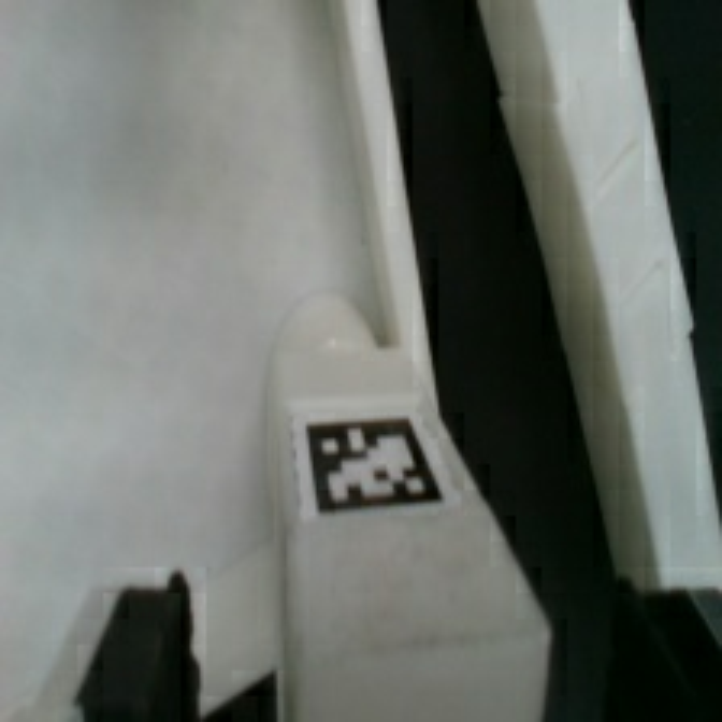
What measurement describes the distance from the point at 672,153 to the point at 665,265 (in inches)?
1.56

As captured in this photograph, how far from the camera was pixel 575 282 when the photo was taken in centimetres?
14.2

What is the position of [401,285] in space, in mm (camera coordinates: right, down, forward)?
(8, -9, 121)

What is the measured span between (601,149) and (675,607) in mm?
68

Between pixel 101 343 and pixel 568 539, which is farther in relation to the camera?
pixel 568 539

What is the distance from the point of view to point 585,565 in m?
0.182

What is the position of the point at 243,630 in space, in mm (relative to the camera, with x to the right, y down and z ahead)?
(-31, 39, 127)

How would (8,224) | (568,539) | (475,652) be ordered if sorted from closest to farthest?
(475,652), (8,224), (568,539)

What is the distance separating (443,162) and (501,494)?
66mm

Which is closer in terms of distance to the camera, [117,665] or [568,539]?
[117,665]

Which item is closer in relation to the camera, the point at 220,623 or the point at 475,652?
the point at 475,652

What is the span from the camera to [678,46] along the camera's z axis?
154mm

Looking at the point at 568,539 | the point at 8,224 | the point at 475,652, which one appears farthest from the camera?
the point at 568,539

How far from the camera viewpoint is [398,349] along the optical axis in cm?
12.3

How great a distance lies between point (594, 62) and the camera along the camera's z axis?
119 millimetres

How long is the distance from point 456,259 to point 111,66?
95 millimetres

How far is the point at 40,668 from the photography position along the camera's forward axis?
14.4 centimetres

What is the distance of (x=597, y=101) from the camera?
12.1 cm

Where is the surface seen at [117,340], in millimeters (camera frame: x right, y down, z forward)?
(-65, -2, 133)

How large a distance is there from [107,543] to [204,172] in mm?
64

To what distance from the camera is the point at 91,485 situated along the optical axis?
0.138 meters

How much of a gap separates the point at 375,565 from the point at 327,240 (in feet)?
0.265

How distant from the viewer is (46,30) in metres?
0.118
